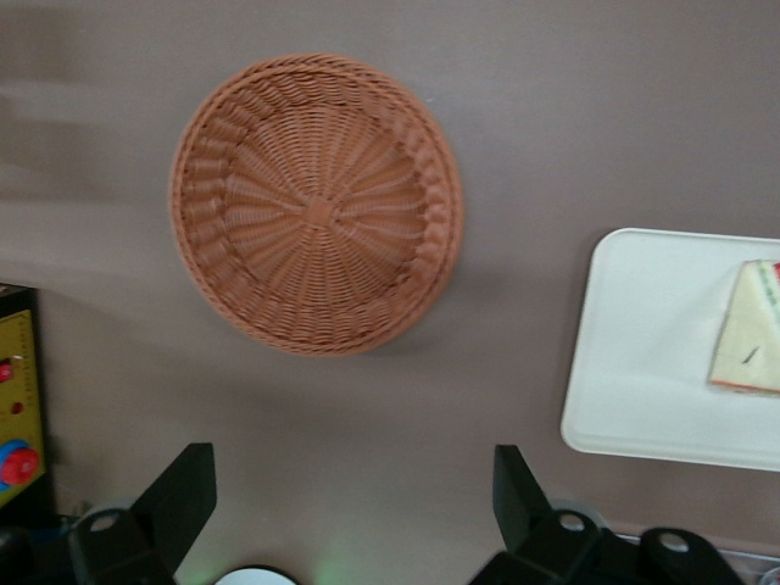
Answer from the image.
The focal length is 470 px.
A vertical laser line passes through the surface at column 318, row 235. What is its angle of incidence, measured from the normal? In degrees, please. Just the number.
2
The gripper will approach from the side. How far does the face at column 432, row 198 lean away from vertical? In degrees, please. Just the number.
35
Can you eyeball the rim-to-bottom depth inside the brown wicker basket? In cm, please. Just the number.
4.6
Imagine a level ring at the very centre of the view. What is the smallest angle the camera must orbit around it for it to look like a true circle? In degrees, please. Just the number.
16
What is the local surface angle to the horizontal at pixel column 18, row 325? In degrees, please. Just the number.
87
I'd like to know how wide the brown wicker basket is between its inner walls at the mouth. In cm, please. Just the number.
27.3
